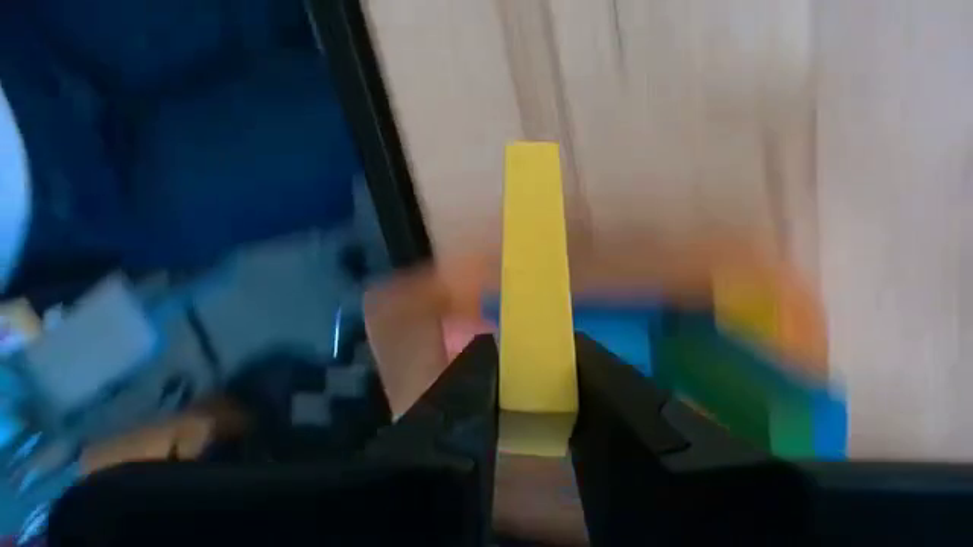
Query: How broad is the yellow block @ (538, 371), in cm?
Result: 1.3 cm
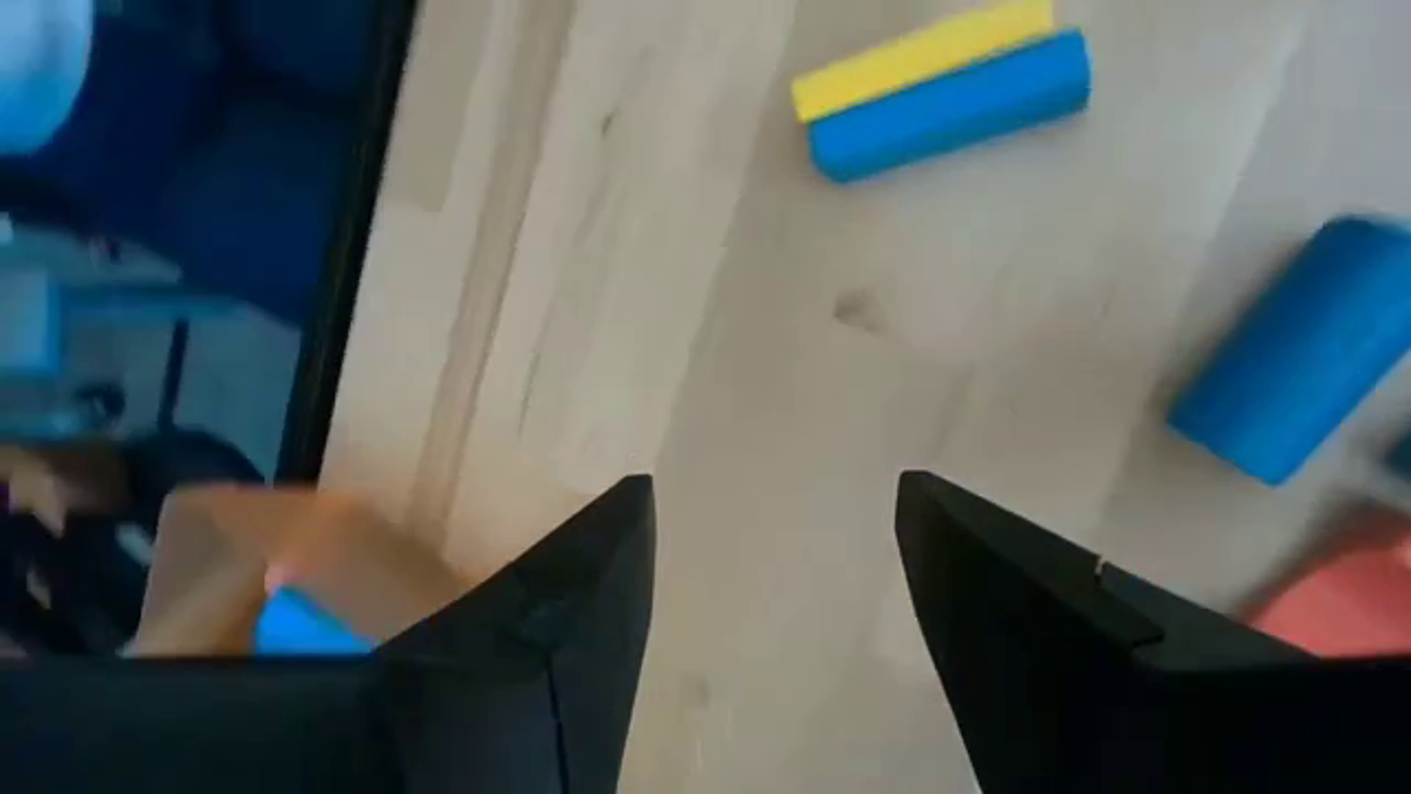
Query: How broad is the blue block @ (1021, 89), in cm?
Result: 2.0 cm
